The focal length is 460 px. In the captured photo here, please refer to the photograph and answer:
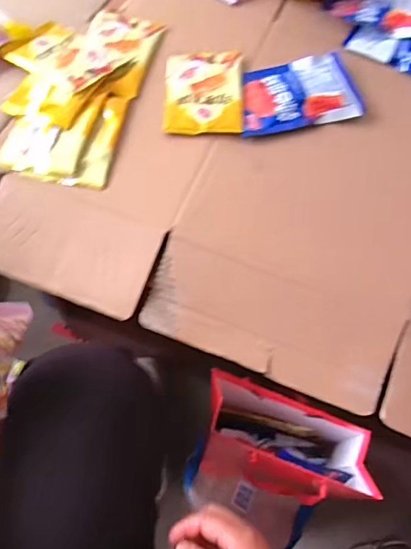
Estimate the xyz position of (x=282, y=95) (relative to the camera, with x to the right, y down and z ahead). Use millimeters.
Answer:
(103, -239, 620)

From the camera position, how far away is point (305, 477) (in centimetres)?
50.8

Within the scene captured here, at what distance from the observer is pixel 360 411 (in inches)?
19.15

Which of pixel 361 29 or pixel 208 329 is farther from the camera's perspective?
pixel 361 29

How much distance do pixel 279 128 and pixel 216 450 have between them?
49.3 cm

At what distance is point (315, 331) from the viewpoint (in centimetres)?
52.3

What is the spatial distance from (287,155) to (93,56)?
302 mm

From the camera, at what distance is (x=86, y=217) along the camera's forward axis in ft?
1.811

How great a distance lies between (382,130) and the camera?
621 millimetres

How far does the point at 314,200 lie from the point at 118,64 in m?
0.328

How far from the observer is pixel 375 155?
604 mm

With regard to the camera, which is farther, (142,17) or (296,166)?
(142,17)

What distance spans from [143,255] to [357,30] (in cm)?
47.9

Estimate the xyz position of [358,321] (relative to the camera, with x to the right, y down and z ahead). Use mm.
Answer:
(172, 53, 519)

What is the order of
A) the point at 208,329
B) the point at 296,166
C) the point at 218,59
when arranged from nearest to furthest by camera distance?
the point at 208,329 < the point at 296,166 < the point at 218,59

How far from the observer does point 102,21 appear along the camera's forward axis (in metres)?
0.675

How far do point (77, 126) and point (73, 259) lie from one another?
0.177 m

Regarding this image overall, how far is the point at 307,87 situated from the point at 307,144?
0.077m

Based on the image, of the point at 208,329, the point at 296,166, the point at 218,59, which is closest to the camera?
the point at 208,329

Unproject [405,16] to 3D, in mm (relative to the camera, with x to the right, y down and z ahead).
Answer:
(287, -371, 675)

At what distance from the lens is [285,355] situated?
1.676 ft

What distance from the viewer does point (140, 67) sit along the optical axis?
63.9 cm
